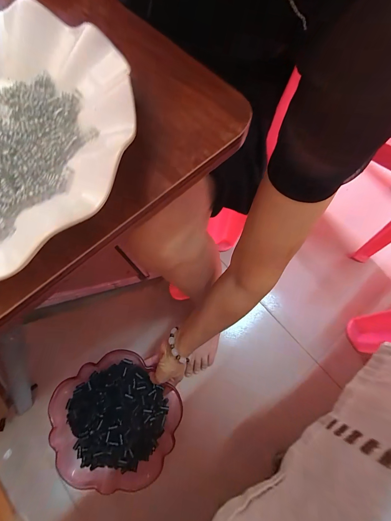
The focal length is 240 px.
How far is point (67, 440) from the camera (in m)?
0.46
